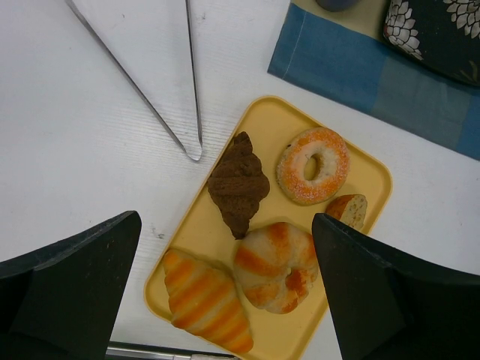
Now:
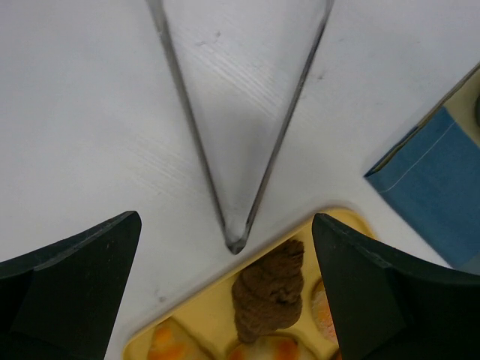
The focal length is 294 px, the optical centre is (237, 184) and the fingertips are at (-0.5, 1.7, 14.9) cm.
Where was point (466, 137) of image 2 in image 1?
[319, 18]
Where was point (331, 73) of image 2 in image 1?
[209, 12]
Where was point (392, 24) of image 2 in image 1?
out of view
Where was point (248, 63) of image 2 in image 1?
[152, 27]
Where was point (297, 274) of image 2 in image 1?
[250, 153]
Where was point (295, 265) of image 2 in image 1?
[246, 146]
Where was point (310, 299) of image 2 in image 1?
[274, 175]
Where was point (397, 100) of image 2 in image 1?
[261, 12]
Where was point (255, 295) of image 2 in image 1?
[223, 177]
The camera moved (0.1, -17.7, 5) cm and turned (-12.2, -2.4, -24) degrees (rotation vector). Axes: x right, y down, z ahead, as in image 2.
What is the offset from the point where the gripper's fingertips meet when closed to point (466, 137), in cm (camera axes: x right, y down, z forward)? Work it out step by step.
Same point in image 1: (319, 18)
Lens distortion: small
Without the rotation = (319, 18) rotated by (12.2, 2.4, 24) degrees = (430, -17)
Shift in y = -17 - 137 = -154 px
Pixels from centre = -17 - 184 = -201 px
Depth = (focal length * move down - pixels from centre * move ahead) / shift = (294 * (-17.7) - (-201) * 5) / (-154) = (-5203.8 - (-1005)) / (-154) = -4198.8 / (-154) = 27.3 cm
Right of the camera ≈ 21.6 cm
Down from the camera ≈ -4.4 cm
Offset = (right, down, depth) - fingertips = (21.6, -4.4, 27.3) - (-0.5, 1.7, 14.9) = (22.1, -6.1, 12.4) cm
Would the fingertips close on that exact spot? no
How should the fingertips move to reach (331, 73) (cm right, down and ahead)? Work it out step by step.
Same point in image 1: (209, 12)
Lens distortion: small
Without the rotation = (209, 12) rotated by (12.2, 2.4, 24) degrees = (317, -77)
Shift in y = -77 - 73 = -150 px
Pixels from centre = -77 - 184 = -261 px
Depth = (focal length * move down - pixels from centre * move ahead) / shift = (294 * (-17.7) - (-261) * 5) / (-150) = (-5203.8 - (-1305)) / (-150) = -3898.8 / (-150) = 26.0 cm
Right of the camera ≈ 8.5 cm
Down from the camera ≈ -10.0 cm
Offset = (right, down, depth) - fingertips = (8.5, -10.0, 26.0) - (-0.5, 1.7, 14.9) = (9.0, -11.7, 11.1) cm
Would the fingertips close on that exact spot? no
